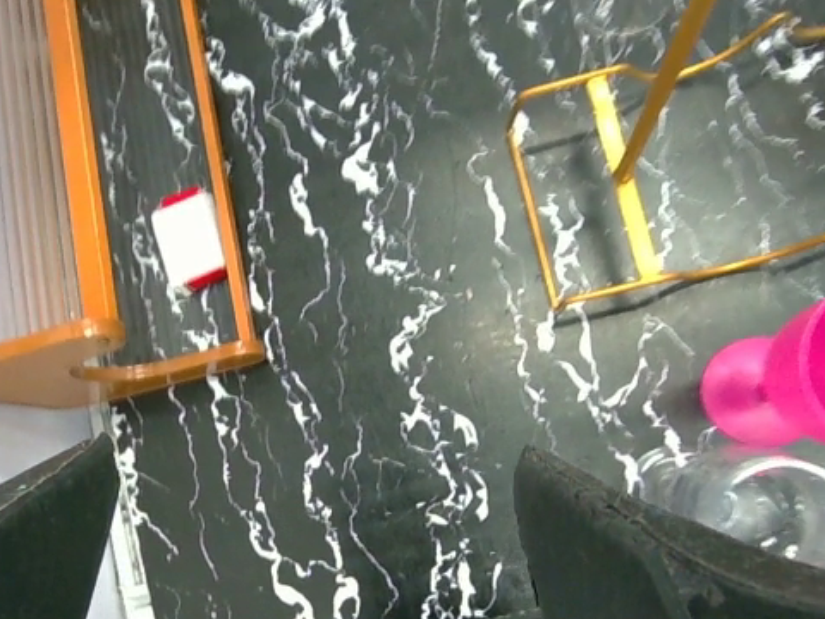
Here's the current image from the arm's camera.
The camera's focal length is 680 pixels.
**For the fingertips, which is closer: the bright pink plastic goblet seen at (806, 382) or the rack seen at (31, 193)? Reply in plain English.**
Of the bright pink plastic goblet seen at (806, 382) and the rack seen at (31, 193), the one with less distance to the fingertips is the bright pink plastic goblet.

